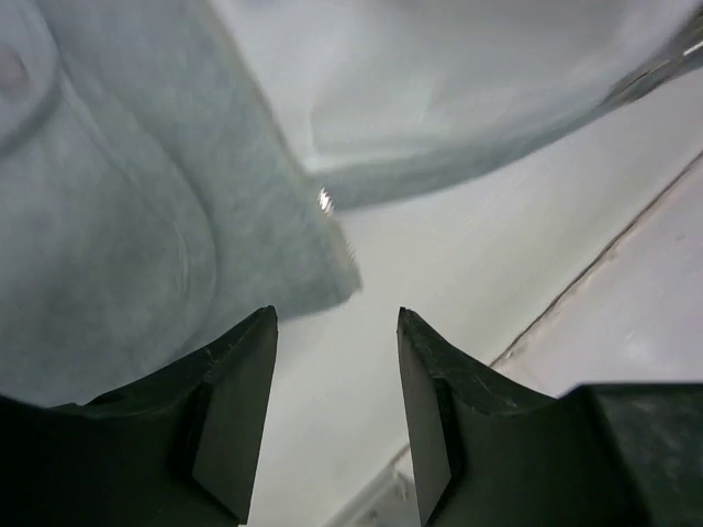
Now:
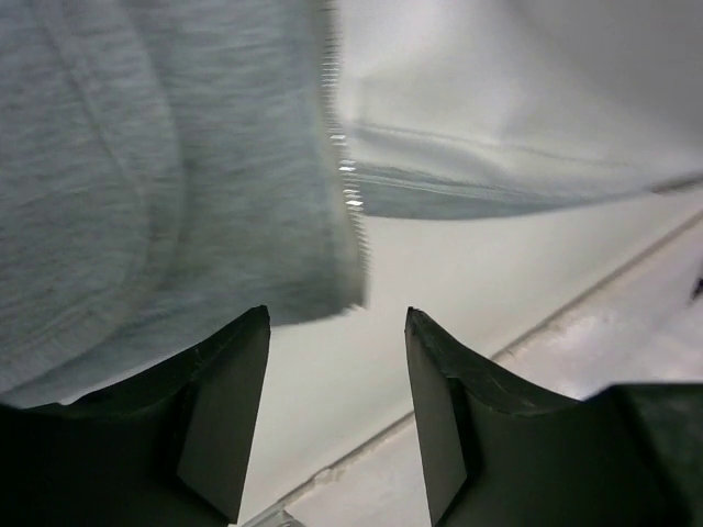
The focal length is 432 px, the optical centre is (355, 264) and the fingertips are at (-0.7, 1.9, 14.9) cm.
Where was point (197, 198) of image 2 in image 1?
[222, 229]
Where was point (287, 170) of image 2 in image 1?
[271, 197]
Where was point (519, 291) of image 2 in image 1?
[543, 235]
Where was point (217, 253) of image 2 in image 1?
[248, 267]
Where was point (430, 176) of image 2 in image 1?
[383, 163]
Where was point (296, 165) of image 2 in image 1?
[275, 188]
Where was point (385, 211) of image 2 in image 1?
[361, 200]
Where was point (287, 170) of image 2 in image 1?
[271, 197]
